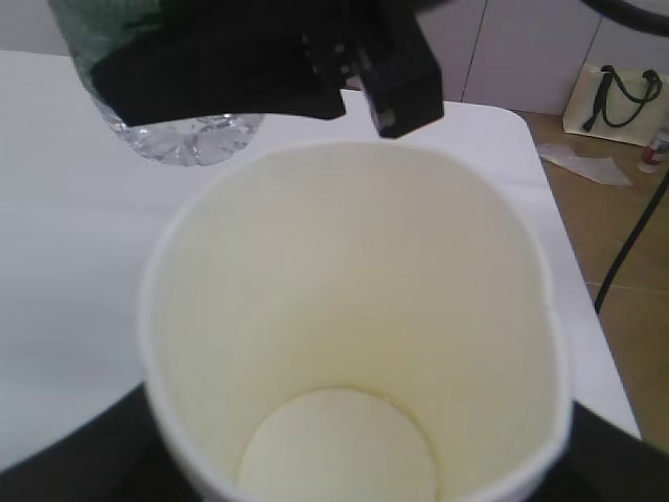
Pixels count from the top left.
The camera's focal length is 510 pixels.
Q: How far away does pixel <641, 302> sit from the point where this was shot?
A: The camera is 133 cm from pixel <641, 302>.
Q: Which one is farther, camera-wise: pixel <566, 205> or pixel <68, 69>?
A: Farther: pixel <566, 205>
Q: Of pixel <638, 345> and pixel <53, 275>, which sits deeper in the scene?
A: The farther one is pixel <638, 345>.
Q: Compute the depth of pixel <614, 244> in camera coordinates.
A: About 153 cm.
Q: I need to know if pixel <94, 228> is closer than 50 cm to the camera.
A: yes
